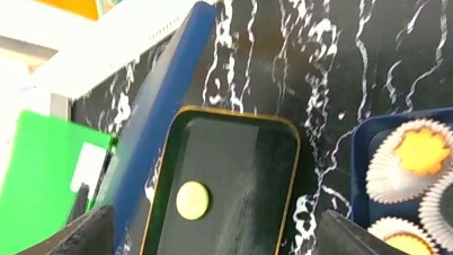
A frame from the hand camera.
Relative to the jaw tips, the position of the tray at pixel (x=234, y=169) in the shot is higher.
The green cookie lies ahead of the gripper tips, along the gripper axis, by 0.223 meters.
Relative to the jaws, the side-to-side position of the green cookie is 0.026 meters left.
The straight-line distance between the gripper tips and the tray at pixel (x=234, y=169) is 0.365 meters.
